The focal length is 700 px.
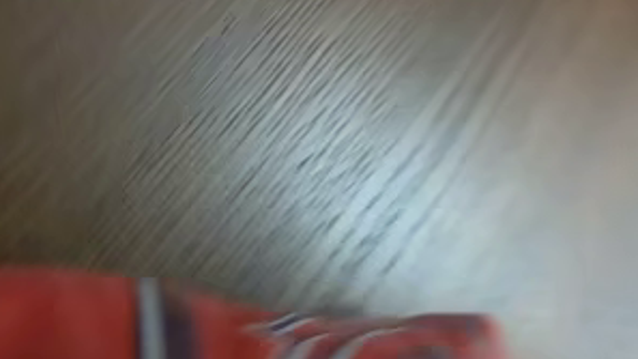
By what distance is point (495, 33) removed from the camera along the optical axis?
0.838 feet

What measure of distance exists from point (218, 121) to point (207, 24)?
0.02 meters

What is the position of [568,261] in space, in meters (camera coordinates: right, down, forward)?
(0.105, 0.035, 0.291)

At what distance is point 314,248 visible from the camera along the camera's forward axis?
0.655 feet

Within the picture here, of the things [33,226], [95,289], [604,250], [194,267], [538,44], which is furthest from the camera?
[604,250]

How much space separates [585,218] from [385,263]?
0.411 feet

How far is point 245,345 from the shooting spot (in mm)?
126

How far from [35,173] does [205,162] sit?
0.137ft

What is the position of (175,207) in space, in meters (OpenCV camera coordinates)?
(-0.035, 0.007, 0.171)

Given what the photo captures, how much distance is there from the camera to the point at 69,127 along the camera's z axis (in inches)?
6.10

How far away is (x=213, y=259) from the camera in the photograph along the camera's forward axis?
6.99 inches

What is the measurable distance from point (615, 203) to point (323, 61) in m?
0.18

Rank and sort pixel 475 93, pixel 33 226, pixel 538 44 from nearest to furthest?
pixel 33 226 → pixel 475 93 → pixel 538 44

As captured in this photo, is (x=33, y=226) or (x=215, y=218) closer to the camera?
(x=33, y=226)

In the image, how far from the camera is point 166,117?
0.558 feet

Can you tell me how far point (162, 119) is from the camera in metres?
0.17

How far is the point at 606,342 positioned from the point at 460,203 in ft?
0.42

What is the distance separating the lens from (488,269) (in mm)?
254

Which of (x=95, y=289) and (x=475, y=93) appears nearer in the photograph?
(x=95, y=289)

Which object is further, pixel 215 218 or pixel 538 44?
pixel 538 44

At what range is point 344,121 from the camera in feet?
0.68

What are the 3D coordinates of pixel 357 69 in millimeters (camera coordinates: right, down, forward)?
(11, -32, 211)
